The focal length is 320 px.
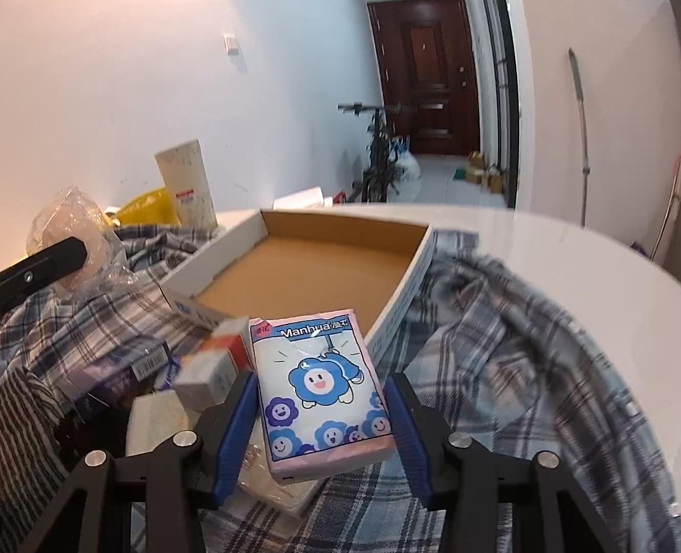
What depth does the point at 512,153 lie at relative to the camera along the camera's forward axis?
6.769 ft

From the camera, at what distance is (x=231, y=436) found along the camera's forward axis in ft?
0.249

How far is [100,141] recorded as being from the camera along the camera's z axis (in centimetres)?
64.3

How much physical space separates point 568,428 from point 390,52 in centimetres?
422.0

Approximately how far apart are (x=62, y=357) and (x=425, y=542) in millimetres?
428

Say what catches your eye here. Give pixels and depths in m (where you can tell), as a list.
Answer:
- bench (627, 284)
- tissue pack (320, 397): 0.109 m
- plaid shirt (525, 366): 0.192 m
- cardboard tray (320, 274): 0.338 m

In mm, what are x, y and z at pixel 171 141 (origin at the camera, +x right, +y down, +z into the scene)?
(-571, -480, 903)

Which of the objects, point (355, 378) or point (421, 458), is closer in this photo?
point (421, 458)

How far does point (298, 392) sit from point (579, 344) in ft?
0.653

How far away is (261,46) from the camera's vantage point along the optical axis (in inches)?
49.92

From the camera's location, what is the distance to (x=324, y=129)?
207.0cm

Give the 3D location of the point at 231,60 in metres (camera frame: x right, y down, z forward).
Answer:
(-0.457, -0.971, 1.090)

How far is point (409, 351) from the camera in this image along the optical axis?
0.241 meters

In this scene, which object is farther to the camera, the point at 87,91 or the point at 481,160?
the point at 481,160

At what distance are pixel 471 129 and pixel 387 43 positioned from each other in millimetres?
1493

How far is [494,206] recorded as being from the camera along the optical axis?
2.330 m

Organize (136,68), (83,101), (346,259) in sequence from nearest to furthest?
(346,259)
(83,101)
(136,68)

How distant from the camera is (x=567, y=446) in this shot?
14.0 centimetres
